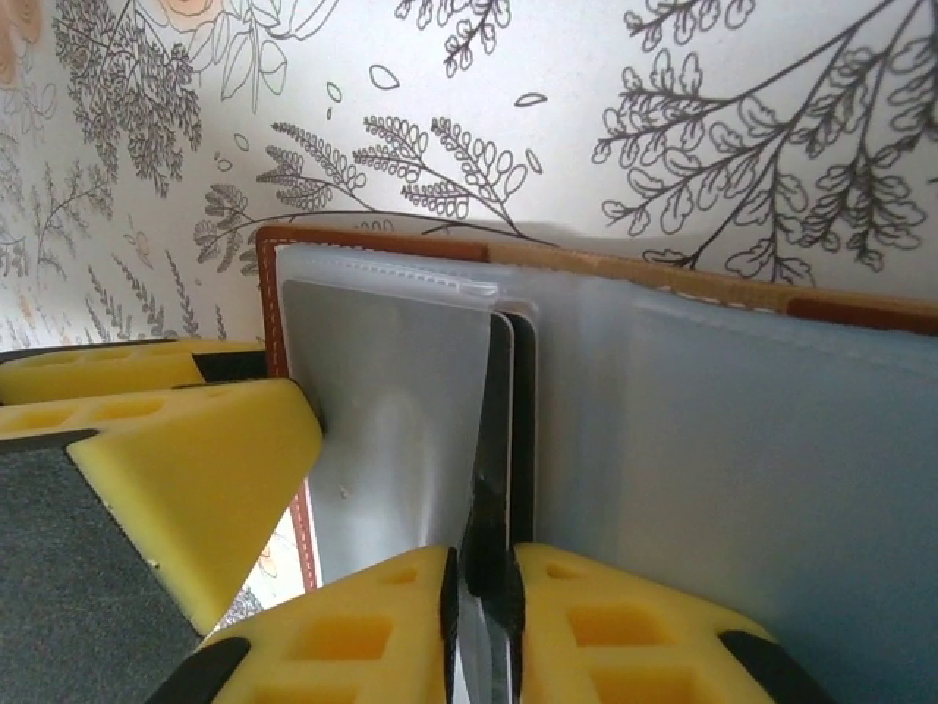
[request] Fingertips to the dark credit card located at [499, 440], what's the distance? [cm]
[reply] 2.6 cm
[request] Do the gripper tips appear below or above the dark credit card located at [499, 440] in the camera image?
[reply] below
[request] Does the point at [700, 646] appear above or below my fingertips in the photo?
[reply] below
